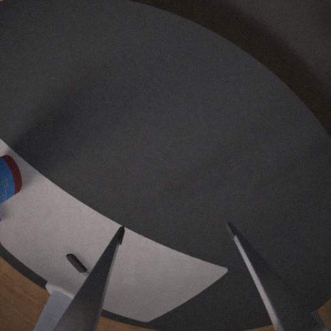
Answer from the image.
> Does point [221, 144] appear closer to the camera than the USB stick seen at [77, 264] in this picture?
Yes
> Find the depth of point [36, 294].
35.8 centimetres
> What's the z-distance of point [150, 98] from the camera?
13.7 centimetres
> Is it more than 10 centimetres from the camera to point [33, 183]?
Yes
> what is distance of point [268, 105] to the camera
13.6 centimetres
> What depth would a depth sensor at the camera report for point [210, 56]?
12.4 centimetres
